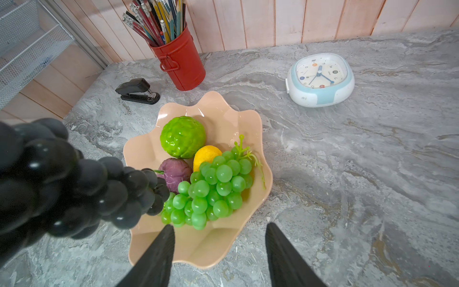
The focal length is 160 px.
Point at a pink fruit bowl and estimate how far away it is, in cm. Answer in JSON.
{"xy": [198, 258], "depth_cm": 17.7}
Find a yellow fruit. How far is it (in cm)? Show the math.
Pixel: (206, 153)
Edges: (193, 164), (217, 147)
Span in pixels = sqrt((217 - 193)**2 + (164 - 147)**2) = 29 px
Actual span ~ 4.4 cm
Depth = focal length * actual span / span in pixels = 160 * 4.4 / 29 = 24.3 cm
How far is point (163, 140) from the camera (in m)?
0.254
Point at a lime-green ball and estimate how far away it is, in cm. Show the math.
Pixel: (182, 136)
Edges: (167, 153), (198, 121)
Span in pixels = sqrt((198 - 167)**2 + (153 - 121)**2) = 45 px
Actual span ~ 6.8 cm
Depth = focal length * actual span / span in pixels = 160 * 6.8 / 45 = 24.2 cm
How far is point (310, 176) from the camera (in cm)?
23.5
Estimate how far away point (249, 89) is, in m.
0.357
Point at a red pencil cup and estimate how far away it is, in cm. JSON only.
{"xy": [180, 63], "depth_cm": 36.4}
